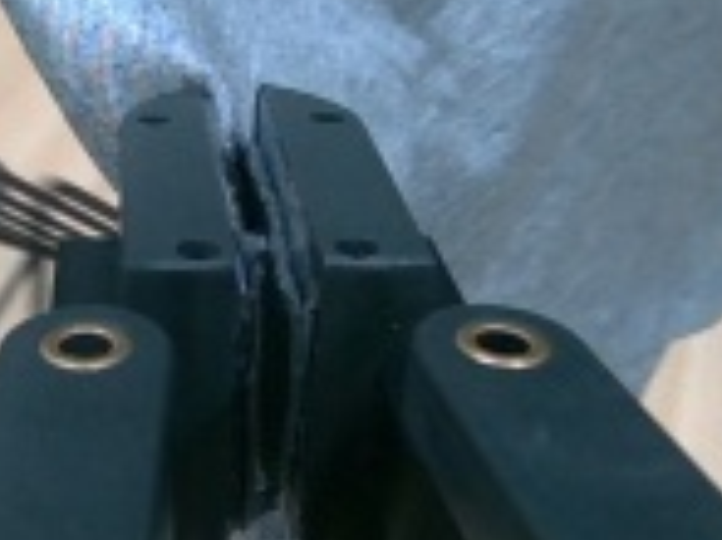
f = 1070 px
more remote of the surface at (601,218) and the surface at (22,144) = surface at (22,144)
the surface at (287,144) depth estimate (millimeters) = 107
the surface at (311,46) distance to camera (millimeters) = 165
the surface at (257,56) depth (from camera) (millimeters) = 156
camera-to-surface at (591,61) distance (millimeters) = 201
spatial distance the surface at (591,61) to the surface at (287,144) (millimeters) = 109
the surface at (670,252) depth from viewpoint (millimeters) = 242
